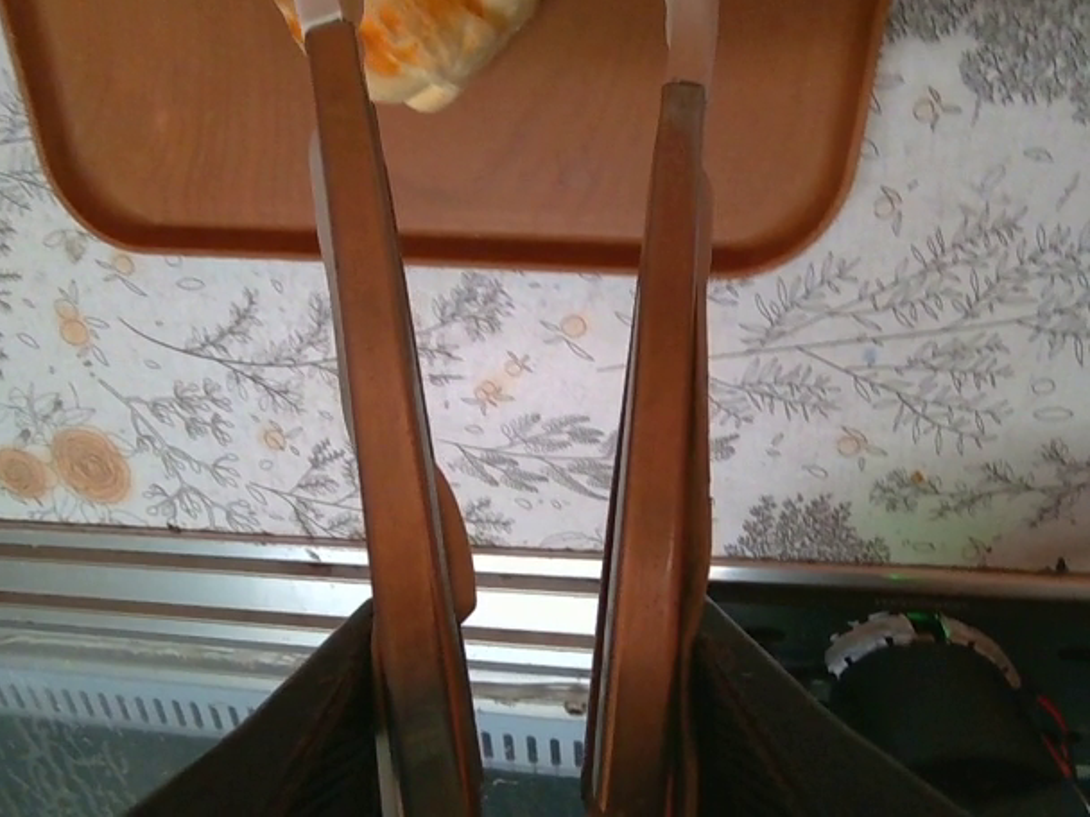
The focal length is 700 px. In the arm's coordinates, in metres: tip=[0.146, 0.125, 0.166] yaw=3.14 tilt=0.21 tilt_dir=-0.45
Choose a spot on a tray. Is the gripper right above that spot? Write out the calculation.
Tray: pixel (481, 181)
Going straight down, the gripper lands at: (533, 627)
Offset right in the image ~ -0.044 m
Offset up in the image ~ 0.046 m
Image right, in the arm's axes = (cos(yaw), sin(yaw)) = (cos(3.14), sin(3.14)) = (-1.000, 0.002)
Image up, in the arm's axes = (-sin(yaw), cos(yaw)) = (-0.002, -1.000)
Move = offset right * image right + offset up * image up = -0.044 * (-1.000, 0.002) + 0.046 * (-0.002, -1.000) = (0.044, -0.046) m
Target = tip + move = (0.146, 0.125) + (0.044, -0.046) = (0.190, 0.079) m
Distance to move = sqrt(0.044**2 + (-0.046)**2) = 0.064 m
Lined up (within 0.02 m)? 0.064 >= 0.02, so no
